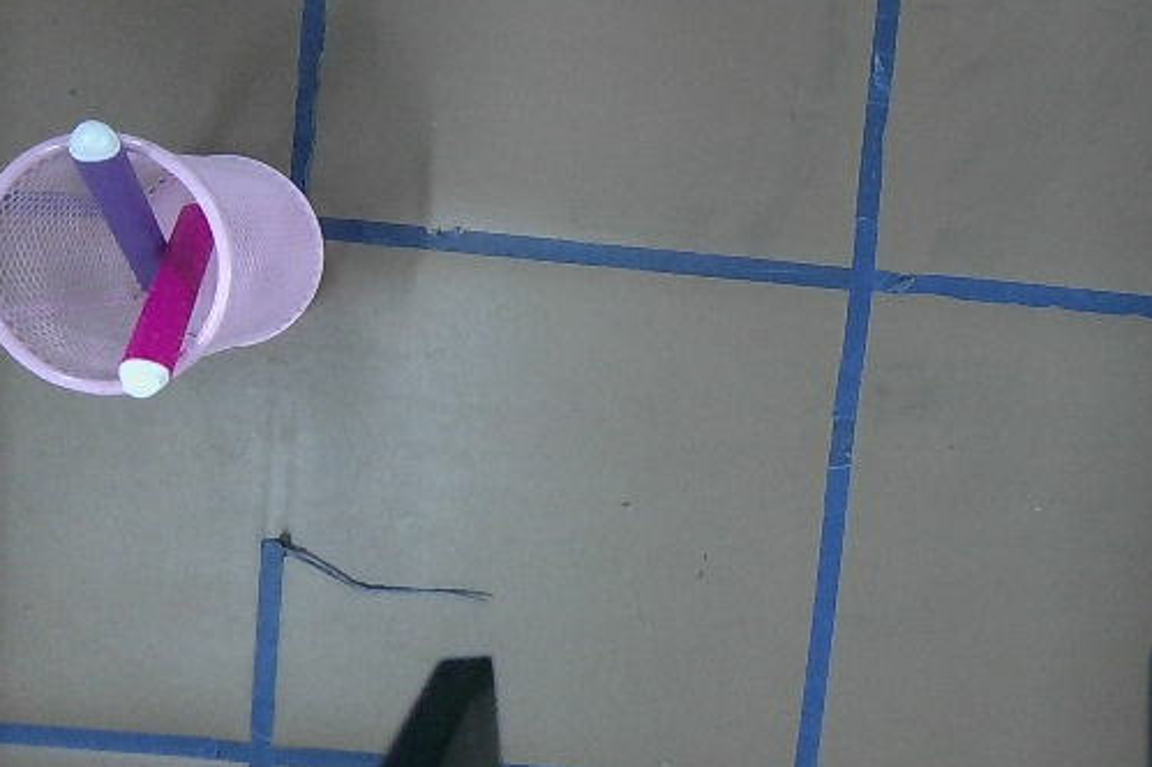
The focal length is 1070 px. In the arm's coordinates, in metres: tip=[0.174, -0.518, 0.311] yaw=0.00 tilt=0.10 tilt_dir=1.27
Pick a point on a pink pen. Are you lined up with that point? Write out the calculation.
Pink pen: pixel (155, 347)
Where the gripper would land: (746, 406)
Offset right in the picture: about -0.201 m
Offset up in the picture: about 0.040 m
Picture right, in the arm's axes = (cos(yaw), sin(yaw)) = (cos(0.00), sin(0.00)) = (1.000, 0.000)
Picture up, in the arm's axes = (-sin(yaw), cos(yaw)) = (0.000, 1.000)
Move = offset right * picture right + offset up * picture up = -0.201 * (1.000, 0.000) + 0.040 * (0.000, 1.000) = (-0.201, 0.040) m
Target = tip + move = (0.174, -0.518) + (-0.201, 0.040) = (-0.027, -0.478) m
Distance to move = sqrt((-0.201)^2 + 0.040^2) = 0.205 m
Lined up (within 0.02 m)? 0.205 >= 0.02, so no
